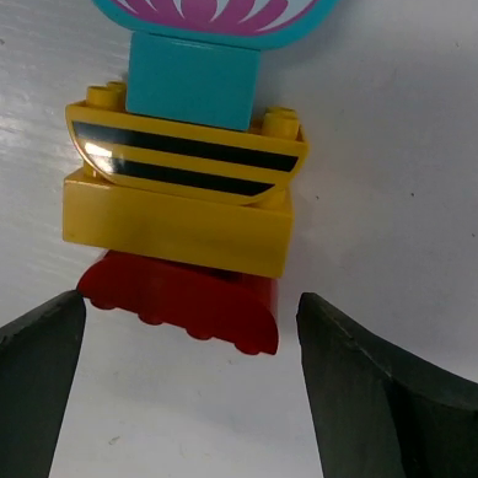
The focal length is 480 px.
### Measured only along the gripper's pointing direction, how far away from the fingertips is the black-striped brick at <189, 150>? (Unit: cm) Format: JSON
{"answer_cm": 1.7}

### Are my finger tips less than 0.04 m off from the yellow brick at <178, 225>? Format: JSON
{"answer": true}

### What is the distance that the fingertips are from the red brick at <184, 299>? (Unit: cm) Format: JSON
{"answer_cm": 0.9}

